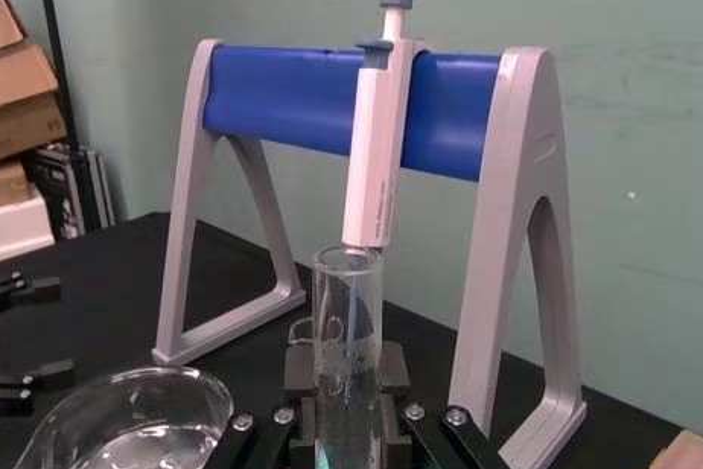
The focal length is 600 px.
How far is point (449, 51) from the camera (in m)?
0.805
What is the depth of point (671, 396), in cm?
69.4
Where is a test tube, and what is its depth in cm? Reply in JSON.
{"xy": [349, 271], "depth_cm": 14.9}
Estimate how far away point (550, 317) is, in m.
0.390
